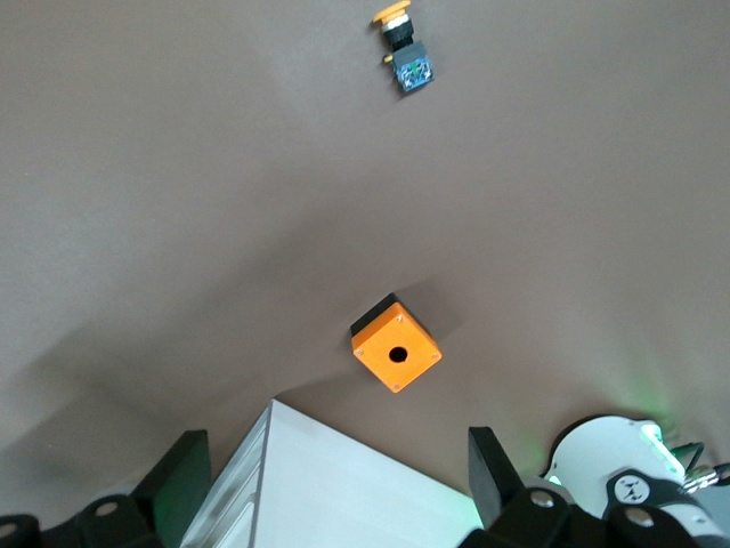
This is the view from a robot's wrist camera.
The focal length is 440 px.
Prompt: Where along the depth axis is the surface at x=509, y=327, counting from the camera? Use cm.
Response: ~57.6 centimetres

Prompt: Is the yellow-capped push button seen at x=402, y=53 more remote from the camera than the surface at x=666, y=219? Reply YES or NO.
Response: NO

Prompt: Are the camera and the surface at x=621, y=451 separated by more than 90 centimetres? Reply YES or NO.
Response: NO

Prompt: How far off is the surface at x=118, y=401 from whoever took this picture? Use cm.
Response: ~55.8 centimetres

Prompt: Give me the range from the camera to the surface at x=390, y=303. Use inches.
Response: ~21.0 inches

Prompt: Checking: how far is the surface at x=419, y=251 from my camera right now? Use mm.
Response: ~527 millimetres

